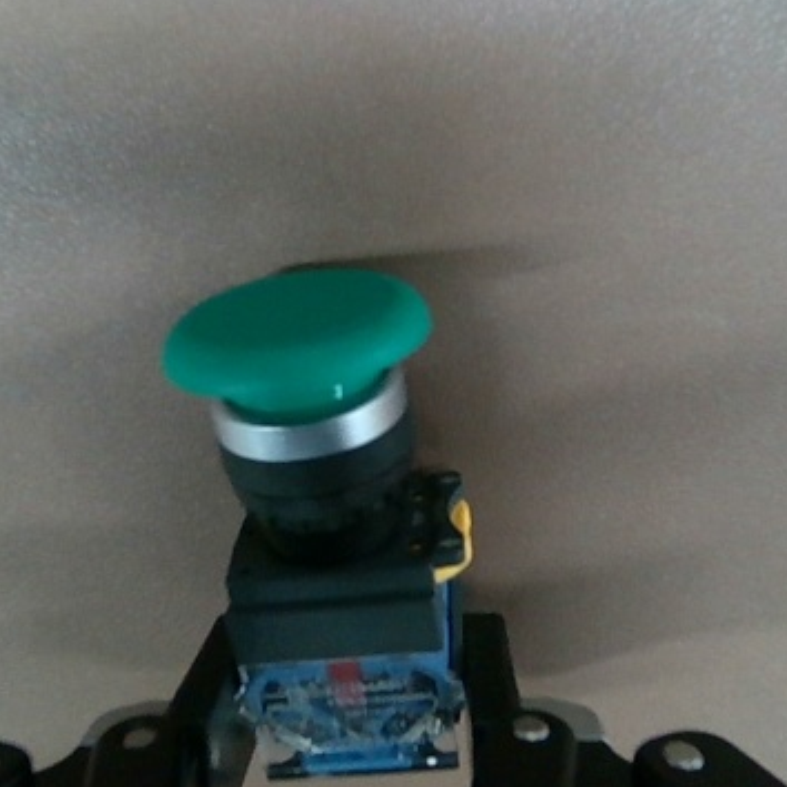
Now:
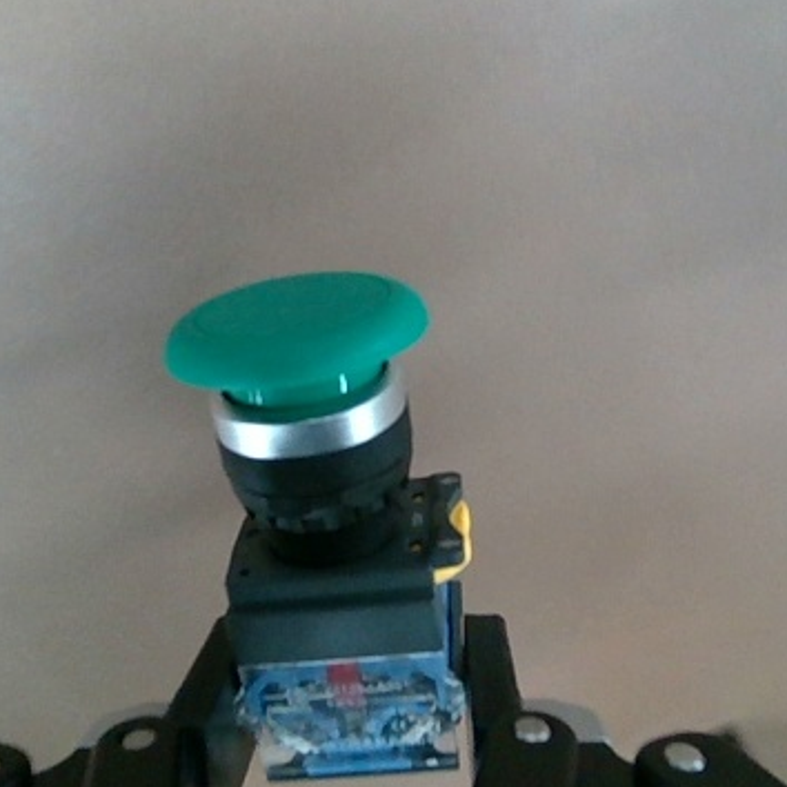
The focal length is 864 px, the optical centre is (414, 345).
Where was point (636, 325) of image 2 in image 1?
hidden
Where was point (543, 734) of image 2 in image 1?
on the gripper
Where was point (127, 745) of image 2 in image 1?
on the gripper
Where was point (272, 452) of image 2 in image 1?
moved
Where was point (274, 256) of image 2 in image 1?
[34, 589]
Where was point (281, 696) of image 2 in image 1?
moved
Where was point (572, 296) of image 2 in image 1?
hidden
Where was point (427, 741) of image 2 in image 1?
moved
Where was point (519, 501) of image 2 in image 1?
out of view
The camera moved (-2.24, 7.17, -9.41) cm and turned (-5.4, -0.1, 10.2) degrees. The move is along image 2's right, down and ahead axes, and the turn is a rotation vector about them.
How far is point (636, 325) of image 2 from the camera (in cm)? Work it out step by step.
Same point in image 1: hidden, so can't triangulate
Depth by eye ≈ 27.4 cm
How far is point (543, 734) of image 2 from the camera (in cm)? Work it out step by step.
Same point in image 1: it moves with the camera, so can't triangulate
Depth by eye ≈ 11.4 cm
